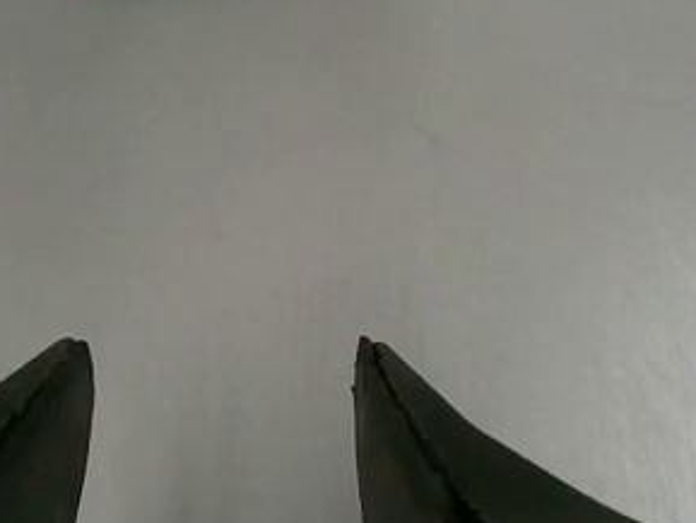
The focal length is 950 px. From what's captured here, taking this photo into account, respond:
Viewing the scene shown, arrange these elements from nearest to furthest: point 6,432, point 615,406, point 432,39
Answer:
point 6,432 → point 615,406 → point 432,39

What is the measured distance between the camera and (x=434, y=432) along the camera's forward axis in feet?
0.353

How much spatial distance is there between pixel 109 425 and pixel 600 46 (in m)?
0.204

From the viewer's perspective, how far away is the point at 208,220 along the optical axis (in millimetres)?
325

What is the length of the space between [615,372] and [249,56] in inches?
6.49

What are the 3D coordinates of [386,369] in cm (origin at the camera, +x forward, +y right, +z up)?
(13.3, 0.5, -1.5)

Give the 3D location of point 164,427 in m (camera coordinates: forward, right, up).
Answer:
(0.308, -0.061, -0.055)

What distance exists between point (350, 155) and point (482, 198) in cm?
4.7

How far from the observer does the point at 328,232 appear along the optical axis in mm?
315

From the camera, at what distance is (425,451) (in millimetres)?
101

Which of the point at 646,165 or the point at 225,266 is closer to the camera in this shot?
the point at 646,165

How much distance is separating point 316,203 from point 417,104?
0.155 feet

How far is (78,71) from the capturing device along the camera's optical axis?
35.3cm

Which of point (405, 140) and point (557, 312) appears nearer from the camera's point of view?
point (557, 312)

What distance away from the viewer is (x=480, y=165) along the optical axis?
0.310m

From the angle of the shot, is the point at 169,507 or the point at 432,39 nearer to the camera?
the point at 169,507

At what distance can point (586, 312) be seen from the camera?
0.291 metres

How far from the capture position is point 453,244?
305 millimetres

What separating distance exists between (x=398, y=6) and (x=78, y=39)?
12.4cm

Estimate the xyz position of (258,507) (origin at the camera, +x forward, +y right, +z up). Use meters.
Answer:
(0.295, -0.028, -0.077)

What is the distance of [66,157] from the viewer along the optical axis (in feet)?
1.129

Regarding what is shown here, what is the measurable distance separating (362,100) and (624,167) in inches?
3.47

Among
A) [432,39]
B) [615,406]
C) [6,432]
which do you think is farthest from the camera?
[432,39]
